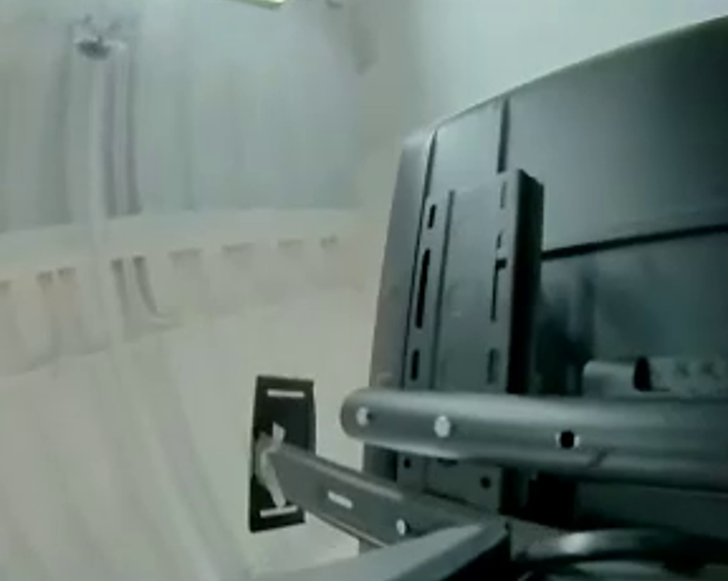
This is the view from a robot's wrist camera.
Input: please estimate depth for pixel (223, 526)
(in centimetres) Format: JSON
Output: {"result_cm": 159.6}
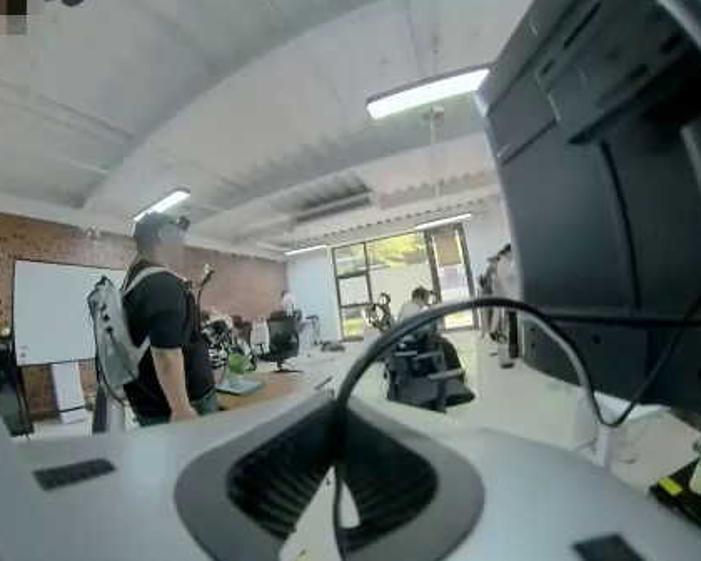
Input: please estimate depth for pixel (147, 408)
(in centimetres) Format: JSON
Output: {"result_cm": 83.2}
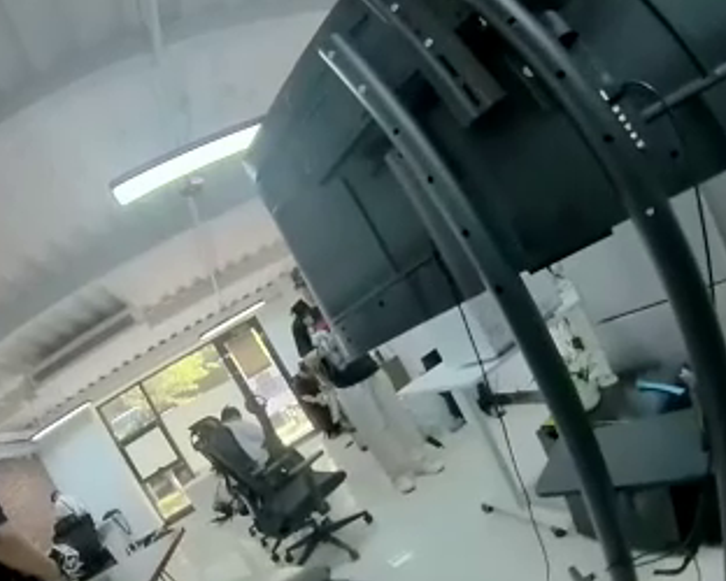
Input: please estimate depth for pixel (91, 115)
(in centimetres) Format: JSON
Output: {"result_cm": 169.2}
